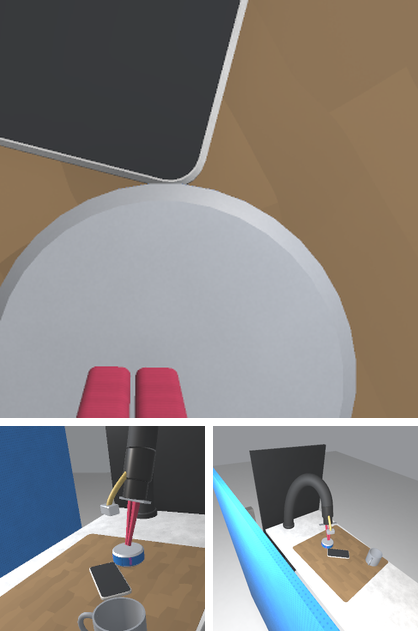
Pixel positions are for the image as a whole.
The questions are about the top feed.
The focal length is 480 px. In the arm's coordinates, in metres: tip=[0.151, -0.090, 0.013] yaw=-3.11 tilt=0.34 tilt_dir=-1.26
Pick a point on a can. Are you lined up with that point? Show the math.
Can: pixel (186, 315)
Where the gripper would land: (138, 368)
Offset right in the image ~ 0.009 m
Offset up in the image ~ 0.013 m
Image right, in the arm's axes = (cos(yaw), sin(yaw)) = (cos(-3.11), sin(-3.11)) = (-1.000, -0.032)
Image up, in the arm's axes = (-sin(yaw), cos(yaw)) = (0.032, -1.000)
Move = offset right * image right + offset up * image up = 0.009 * (-1.000, -0.032) + 0.013 * (0.032, -1.000) = (-0.009, -0.013) m
New position = tip + move = (0.151, -0.090) + (-0.009, -0.013) = (0.142, -0.103) m
Length of the move = sqrt((-0.009)**2 + (-0.013)**2) = 0.016 m
Lined up (within 0.02 m)? 0.016 < 0.02, so yes
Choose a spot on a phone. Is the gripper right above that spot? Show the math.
Phone: pixel (9, 30)
Where the gripper would land: (138, 368)
Offset right in the image ~ -0.042 m
Offset up in the image ~ 0.085 m
Image right, in the arm's axes = (cos(yaw), sin(yaw)) = (cos(-3.11), sin(-3.11)) = (-1.000, -0.032)
Image up, in the arm's axes = (-sin(yaw), cos(yaw)) = (0.032, -1.000)
Move = offset right * image right + offset up * image up = -0.042 * (-1.000, -0.032) + 0.085 * (0.032, -1.000) = (0.045, -0.084) m
New position = tip + move = (0.151, -0.090) + (0.045, -0.084) = (0.196, -0.174) m
Length of the move = sqrt(0.045**2 + (-0.084)**2) = 0.095 m
Lined up (within 0.02 m)? 0.095 >= 0.02, so no
